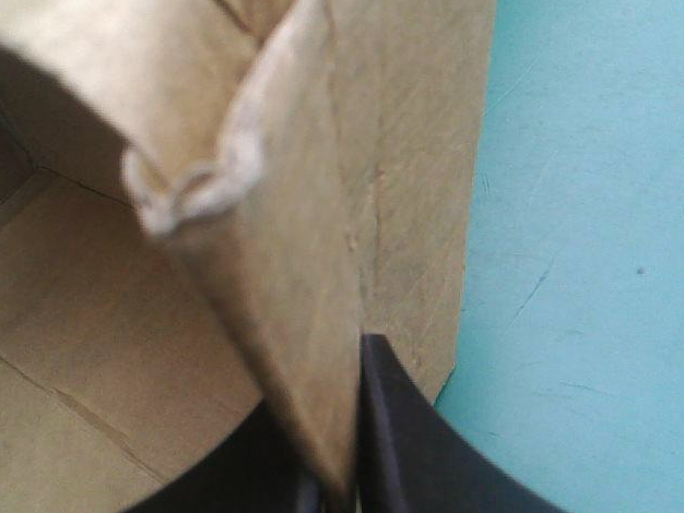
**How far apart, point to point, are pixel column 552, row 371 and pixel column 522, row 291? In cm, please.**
approximately 3.4 cm

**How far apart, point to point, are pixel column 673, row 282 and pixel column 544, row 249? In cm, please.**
approximately 4.8 cm

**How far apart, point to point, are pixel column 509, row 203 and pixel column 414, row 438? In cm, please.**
approximately 18.5 cm

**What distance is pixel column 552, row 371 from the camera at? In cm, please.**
approximately 21.2 cm

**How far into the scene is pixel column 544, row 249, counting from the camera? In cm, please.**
approximately 23.2 cm

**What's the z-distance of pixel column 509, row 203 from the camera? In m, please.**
approximately 0.245 m

